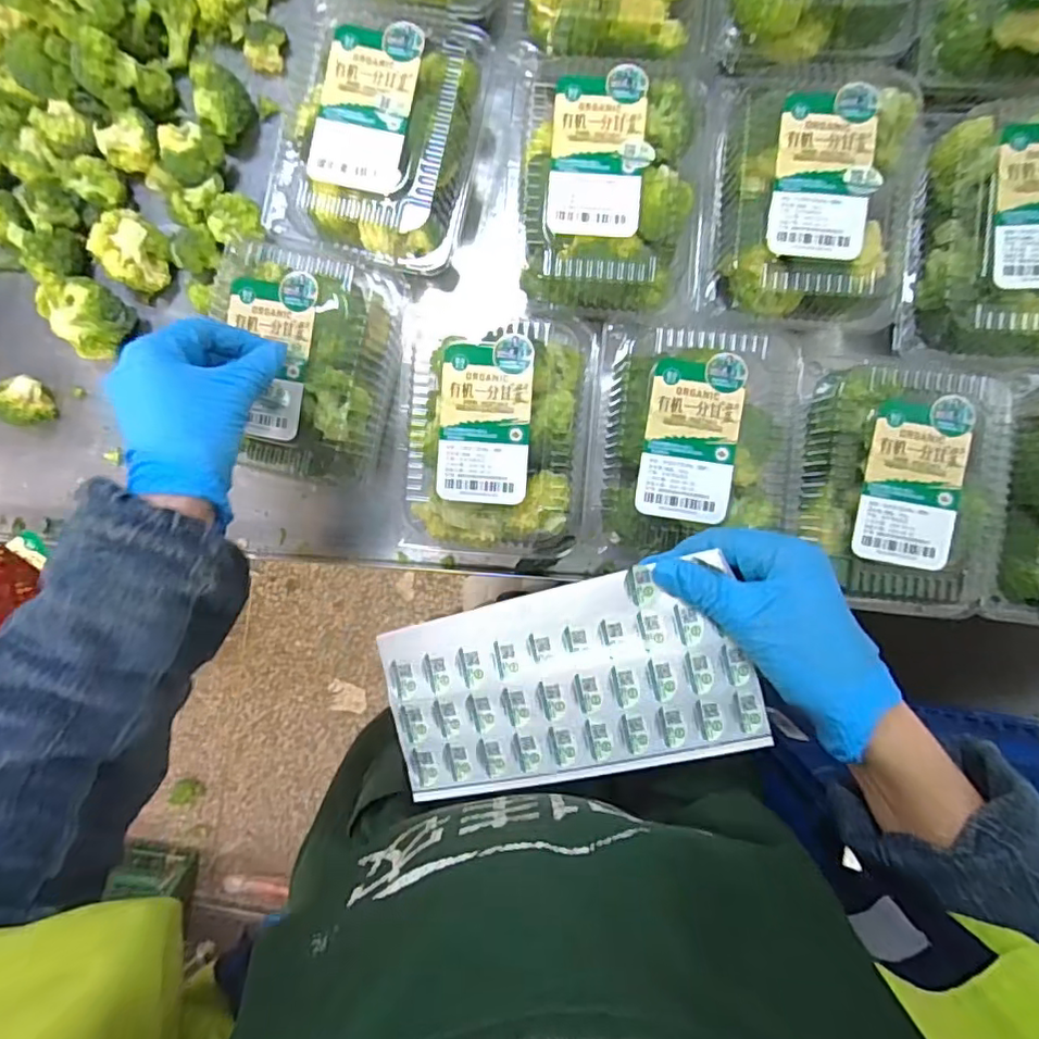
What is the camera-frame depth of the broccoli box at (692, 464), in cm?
46.2
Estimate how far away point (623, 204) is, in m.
0.419
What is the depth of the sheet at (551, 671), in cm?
37.0
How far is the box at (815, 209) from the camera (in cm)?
45.2
